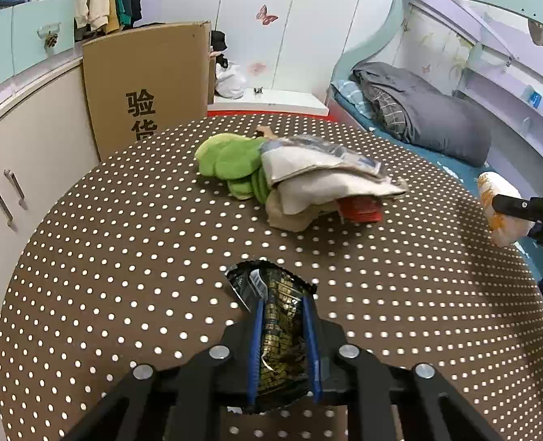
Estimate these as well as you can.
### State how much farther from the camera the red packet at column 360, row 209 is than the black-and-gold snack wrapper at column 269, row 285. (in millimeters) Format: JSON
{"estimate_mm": 74}

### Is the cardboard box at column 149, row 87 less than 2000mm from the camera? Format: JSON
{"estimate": true}

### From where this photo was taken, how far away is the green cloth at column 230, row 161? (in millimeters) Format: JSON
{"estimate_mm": 193}

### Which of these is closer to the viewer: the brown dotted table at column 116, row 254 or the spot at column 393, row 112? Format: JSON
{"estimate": "brown dotted table at column 116, row 254"}

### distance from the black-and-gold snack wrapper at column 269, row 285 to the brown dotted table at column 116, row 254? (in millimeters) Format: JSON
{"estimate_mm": 109}

